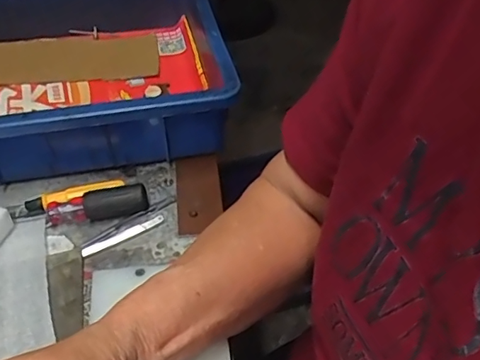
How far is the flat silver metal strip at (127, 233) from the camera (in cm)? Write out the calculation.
Opposite edges: (81, 254), (164, 218)
True span ≈ 7.3 cm
Apparent span = √((164 - 81)² + (254 - 218)²) = 90 px
Focal length ≈ 510 px
Depth = focal length × true span / apparent span = 510 × 7.3 / 90 = 41.4 cm
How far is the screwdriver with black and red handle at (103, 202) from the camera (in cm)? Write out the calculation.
Opposite edges: (46, 214), (147, 197)
True span ≈ 8.5 cm
Apparent span = √((147 - 46)² + (214 - 197)²) = 102 px
Depth = focal length × true span / apparent span = 510 × 8.5 / 102 = 42.5 cm
